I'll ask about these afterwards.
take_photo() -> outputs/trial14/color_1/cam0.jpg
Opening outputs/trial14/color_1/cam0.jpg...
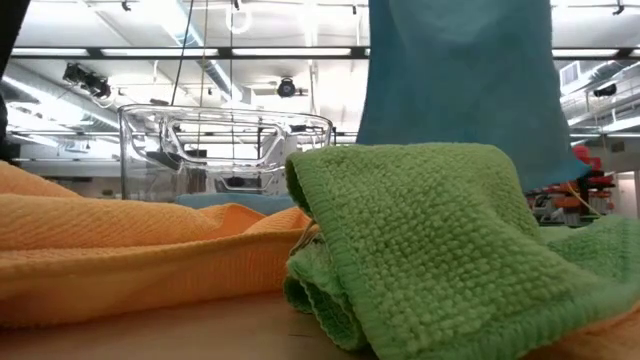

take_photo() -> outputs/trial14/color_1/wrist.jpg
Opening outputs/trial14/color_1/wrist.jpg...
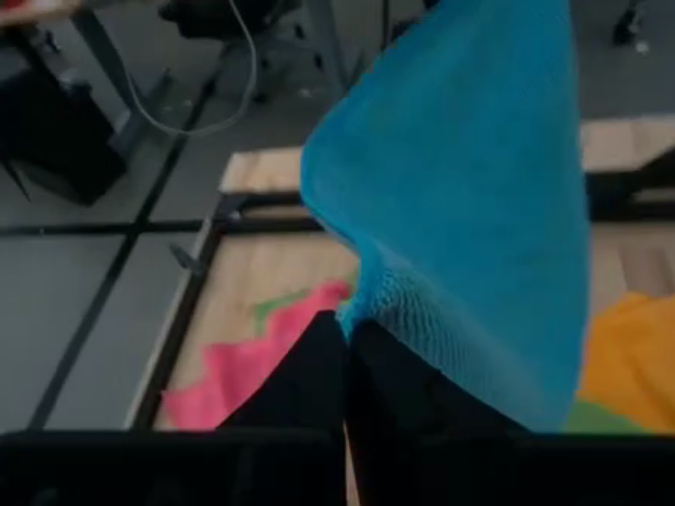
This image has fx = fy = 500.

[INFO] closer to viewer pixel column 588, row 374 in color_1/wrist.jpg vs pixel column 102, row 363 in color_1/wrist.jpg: pixel column 588, row 374 in color_1/wrist.jpg
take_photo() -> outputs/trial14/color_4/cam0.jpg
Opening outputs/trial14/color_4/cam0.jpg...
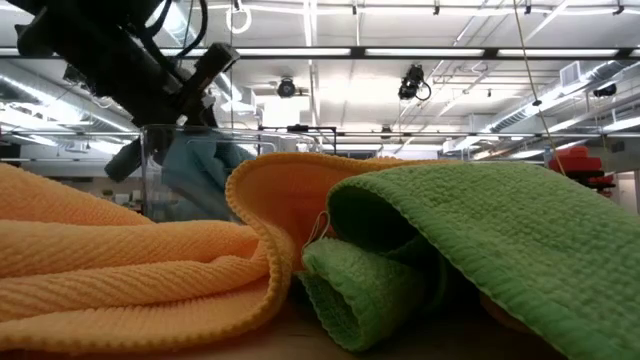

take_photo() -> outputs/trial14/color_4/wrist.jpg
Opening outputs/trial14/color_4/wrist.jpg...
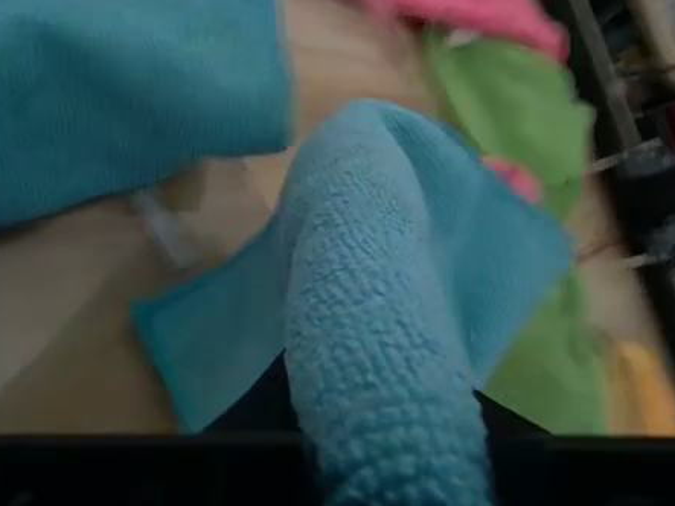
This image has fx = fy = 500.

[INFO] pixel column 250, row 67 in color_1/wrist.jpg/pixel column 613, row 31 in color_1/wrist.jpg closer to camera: pixel column 613, row 31 in color_1/wrist.jpg
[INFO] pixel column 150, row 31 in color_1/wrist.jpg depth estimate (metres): 3.35
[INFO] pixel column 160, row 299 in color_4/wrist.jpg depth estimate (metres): 0.17
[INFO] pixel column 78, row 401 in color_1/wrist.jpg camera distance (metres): 1.64
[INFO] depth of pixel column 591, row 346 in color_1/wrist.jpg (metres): 0.50
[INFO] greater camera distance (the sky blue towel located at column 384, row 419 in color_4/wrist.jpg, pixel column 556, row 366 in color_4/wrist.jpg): pixel column 556, row 366 in color_4/wrist.jpg
